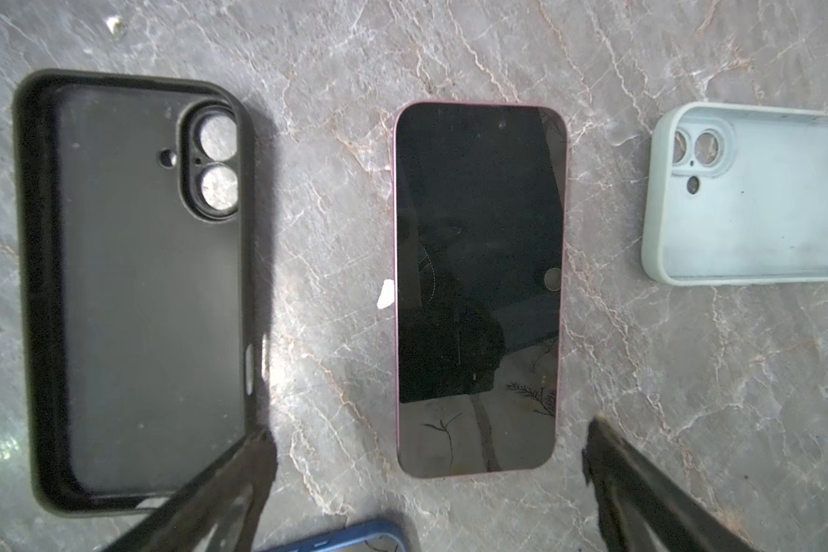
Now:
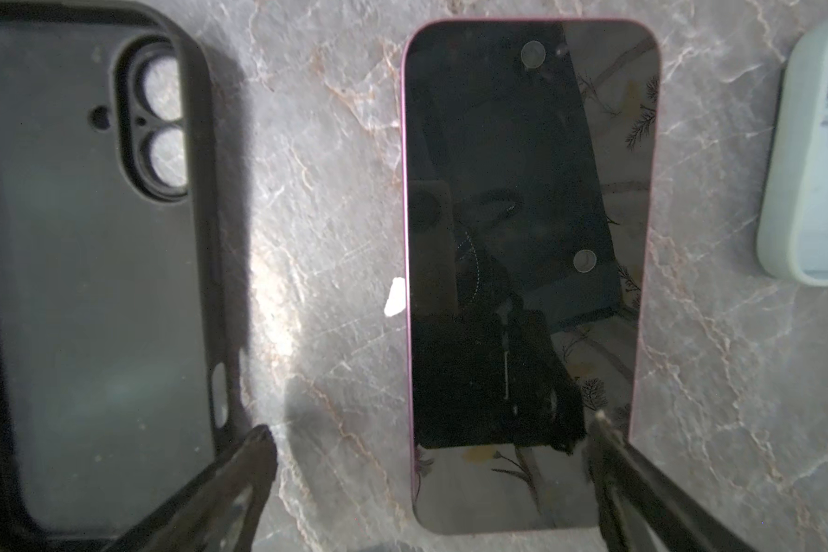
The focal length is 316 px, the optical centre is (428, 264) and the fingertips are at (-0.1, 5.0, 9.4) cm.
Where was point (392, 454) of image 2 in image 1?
[381, 418]
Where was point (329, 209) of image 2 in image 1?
[337, 228]
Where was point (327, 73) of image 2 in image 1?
[339, 130]
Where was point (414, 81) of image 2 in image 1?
[403, 139]
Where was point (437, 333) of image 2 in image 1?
[417, 320]
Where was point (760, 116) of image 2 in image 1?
[639, 169]
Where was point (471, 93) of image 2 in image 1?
[442, 149]
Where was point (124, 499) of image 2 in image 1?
[160, 462]
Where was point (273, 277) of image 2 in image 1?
[292, 278]
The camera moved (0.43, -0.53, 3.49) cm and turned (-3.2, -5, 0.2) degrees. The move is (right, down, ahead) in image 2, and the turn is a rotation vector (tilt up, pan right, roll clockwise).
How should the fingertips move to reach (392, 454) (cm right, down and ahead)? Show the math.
Match in image 1: (381, 418)
Lens distortion: small
Without the rotation = (381, 418) rotated by (3.2, 5, -0.2) degrees = (410, 396)
Parallax in y = 396 - 454 = -58 px
Pixels from centre = 396 - 264 = 132 px
Depth = (focal length × move down - pixels from centre × move ahead) / parallax = (316 × (-0.53) - 132 × 3.49) / (-58) = (-167.48 - 460.68) / (-58) = -628.16 / (-58) = 10.8 cm
Right of the camera ≈ -1.2 cm
Down from the camera ≈ 6.1 cm
From the fingertips = (right, down, depth) - fingertips = (-1.2, 6.1, 10.8) - (-0.1, 5.0, 9.4) = (-1.1, 1.1, 1.4) cm
Between the fingers? maybe
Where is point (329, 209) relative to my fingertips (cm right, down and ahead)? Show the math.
Match in image 1: (337, 228)
Lens distortion: small
Without the rotation = (337, 228) rotated by (3.2, 5, -0.2) degrees = (365, 211)
Parallax in x = 365 - 329 = 36 px
Pixels from centre = 365 - 428 = -63 px
Depth = (focal length × move right - pixels from centre × move ahead) / parallax = (316 × 0.43 - (-63) × 3.49) / 36 = (135.88 - (-219.87)) / 36 = 355.75 / 36 = 9.9 cm
Right of the camera = (x - centre x) × depth / focal length = (329 - 428) × 9.9 / 316 = -3.1 cm
Down from the camera = (y - centre y) × depth / focal length = (209 - 264) × 9.9 / 316 = -1.7 cm
From the fingertips = (right, down, depth) - fingertips = (-3.1, -1.7, 9.9) - (-0.1, 5.0, 9.4) = (-3.0, -6.7, 0.5) cm
Between the fingers? no
